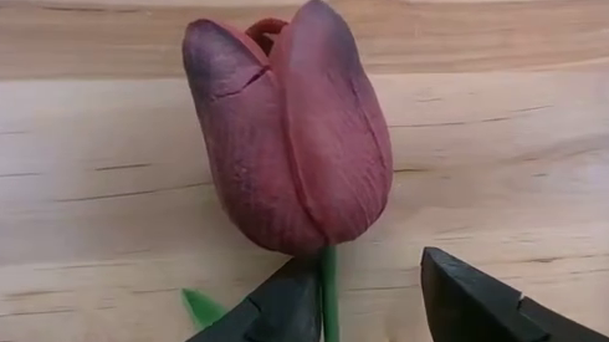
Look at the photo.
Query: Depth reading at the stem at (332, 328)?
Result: 10.8cm
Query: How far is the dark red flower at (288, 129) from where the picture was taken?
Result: 7.5cm
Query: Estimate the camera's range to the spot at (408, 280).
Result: 11.0cm
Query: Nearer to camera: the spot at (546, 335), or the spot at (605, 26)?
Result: the spot at (546, 335)
